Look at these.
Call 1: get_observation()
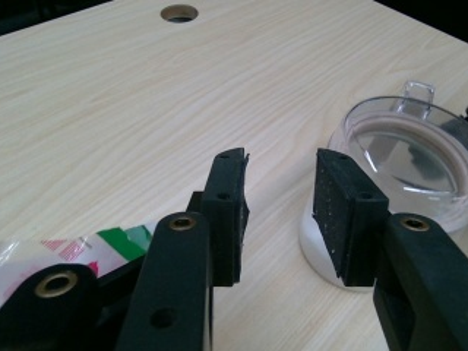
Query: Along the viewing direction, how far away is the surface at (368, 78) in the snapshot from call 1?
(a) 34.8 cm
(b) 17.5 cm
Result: a
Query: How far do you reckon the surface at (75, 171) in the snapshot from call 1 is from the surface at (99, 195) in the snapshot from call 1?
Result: 3.3 cm
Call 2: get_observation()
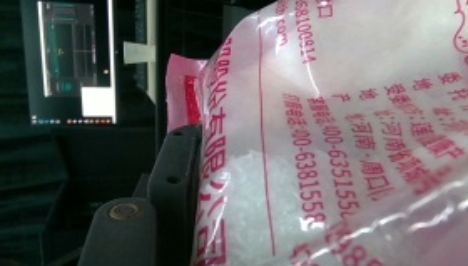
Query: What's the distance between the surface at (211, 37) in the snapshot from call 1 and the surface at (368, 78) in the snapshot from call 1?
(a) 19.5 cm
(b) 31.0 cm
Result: a
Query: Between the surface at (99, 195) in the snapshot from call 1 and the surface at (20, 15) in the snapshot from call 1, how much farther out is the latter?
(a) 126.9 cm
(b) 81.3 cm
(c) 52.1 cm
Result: a
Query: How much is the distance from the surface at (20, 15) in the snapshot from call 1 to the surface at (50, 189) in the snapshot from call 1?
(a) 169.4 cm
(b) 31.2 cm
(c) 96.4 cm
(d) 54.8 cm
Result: a
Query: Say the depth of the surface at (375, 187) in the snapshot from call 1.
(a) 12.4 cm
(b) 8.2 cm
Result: b
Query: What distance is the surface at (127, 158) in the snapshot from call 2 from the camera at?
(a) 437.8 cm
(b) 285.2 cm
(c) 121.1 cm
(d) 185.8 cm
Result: d
